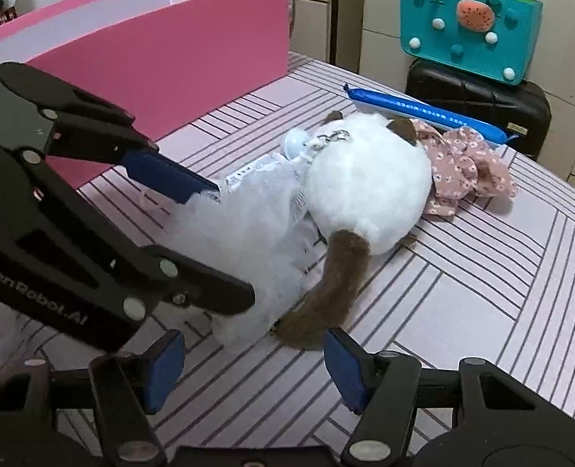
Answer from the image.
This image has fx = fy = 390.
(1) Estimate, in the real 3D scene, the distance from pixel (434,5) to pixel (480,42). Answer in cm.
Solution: ~12.6 centimeters
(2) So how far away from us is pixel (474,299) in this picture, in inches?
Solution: ~8.2 inches
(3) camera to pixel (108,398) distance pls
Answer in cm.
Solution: ~6.9 centimeters
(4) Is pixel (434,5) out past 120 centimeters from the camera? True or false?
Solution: false
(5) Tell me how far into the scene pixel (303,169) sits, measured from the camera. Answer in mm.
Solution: ~201 millimeters
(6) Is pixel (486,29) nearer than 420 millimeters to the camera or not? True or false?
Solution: false
